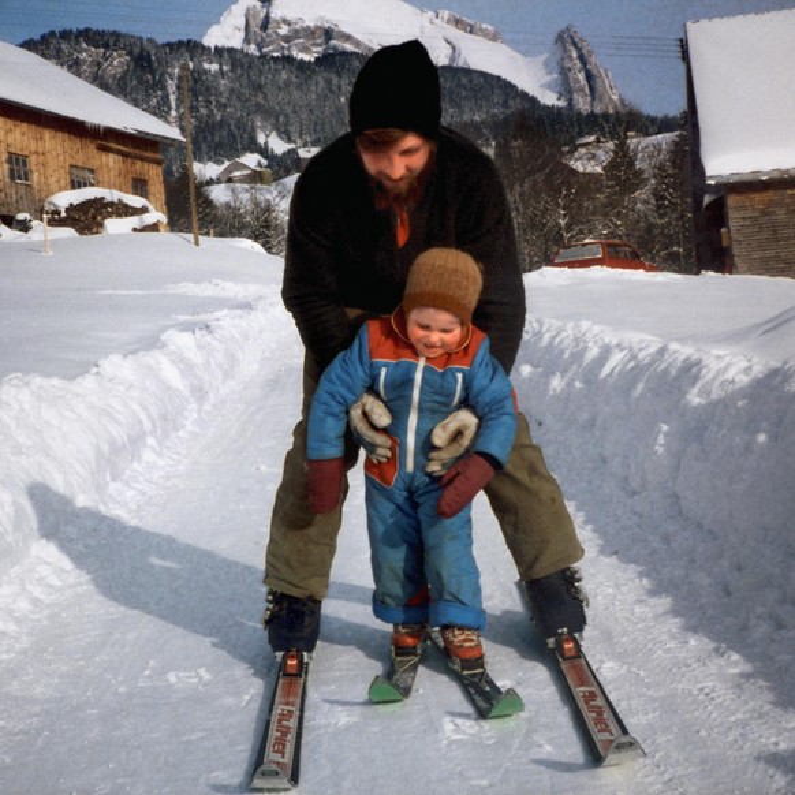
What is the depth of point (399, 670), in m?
2.57
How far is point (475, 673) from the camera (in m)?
2.43
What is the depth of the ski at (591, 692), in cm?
230.4
